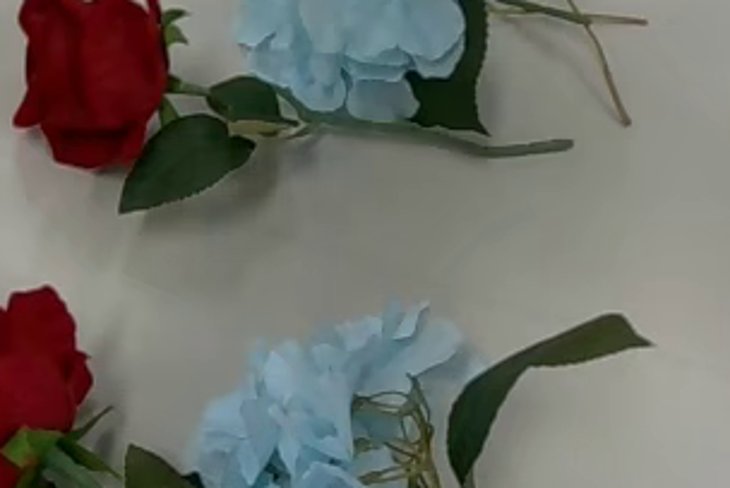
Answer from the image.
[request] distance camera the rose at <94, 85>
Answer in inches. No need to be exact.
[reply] 16
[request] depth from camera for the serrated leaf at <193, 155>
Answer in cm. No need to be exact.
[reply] 43
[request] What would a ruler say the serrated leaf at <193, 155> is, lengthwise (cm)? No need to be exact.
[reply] 6
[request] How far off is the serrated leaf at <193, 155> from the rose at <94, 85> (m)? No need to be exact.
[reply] 0.05
